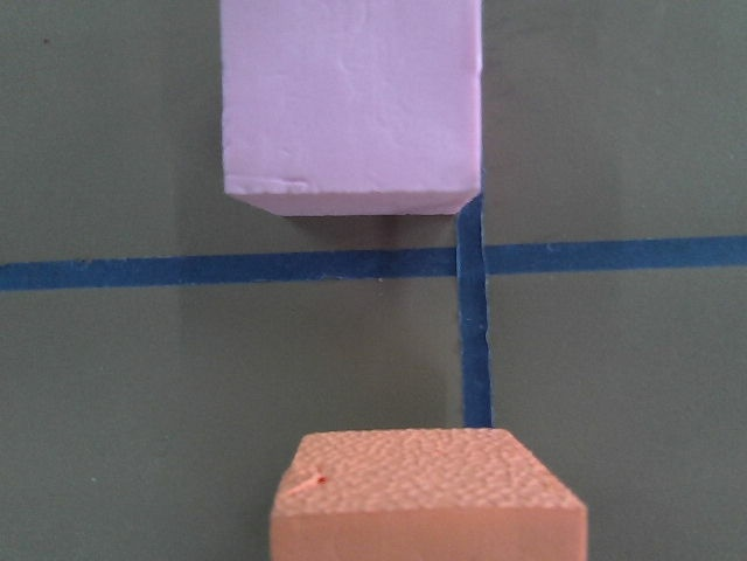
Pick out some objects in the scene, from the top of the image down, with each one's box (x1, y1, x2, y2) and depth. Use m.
pink foam block: [221, 0, 481, 215]; 0.120 m
pink foam block: [271, 429, 587, 561]; 0.108 m

